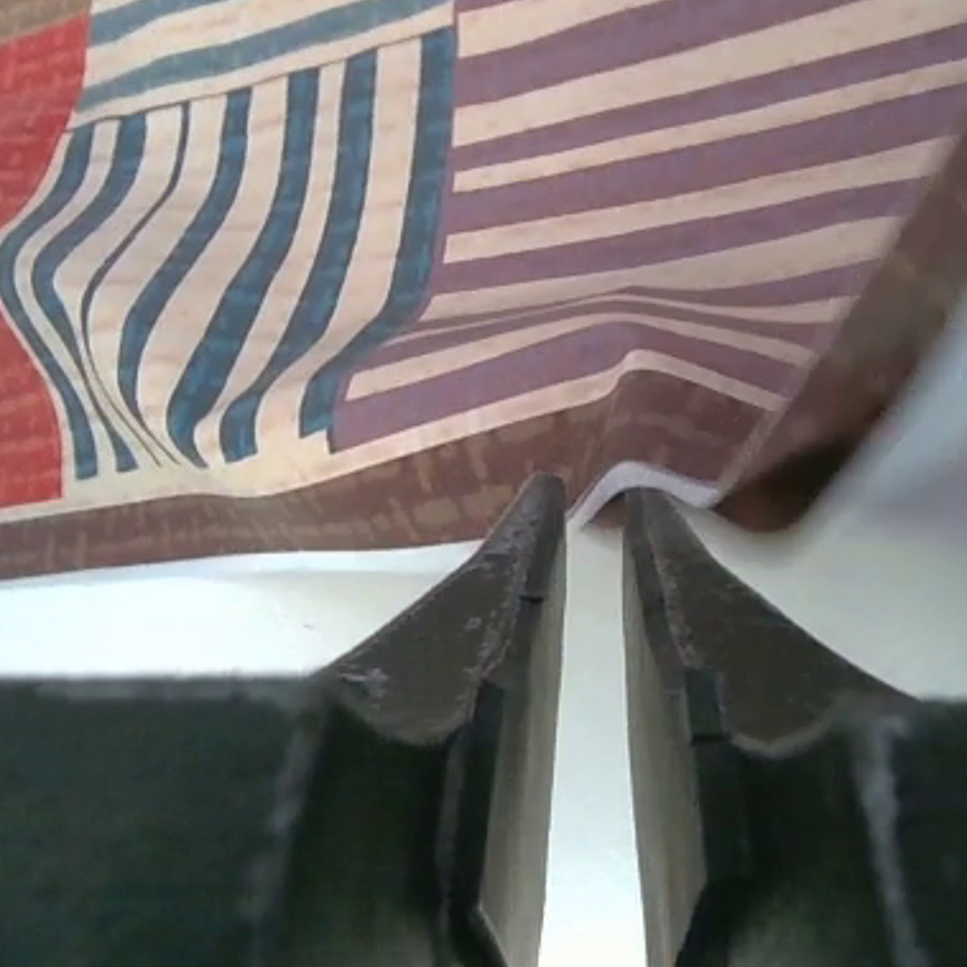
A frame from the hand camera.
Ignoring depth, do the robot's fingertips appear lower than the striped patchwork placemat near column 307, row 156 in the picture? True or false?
true
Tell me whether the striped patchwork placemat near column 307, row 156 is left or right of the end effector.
left
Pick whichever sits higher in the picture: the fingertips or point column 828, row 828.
the fingertips
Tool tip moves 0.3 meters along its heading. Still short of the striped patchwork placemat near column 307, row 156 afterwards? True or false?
false
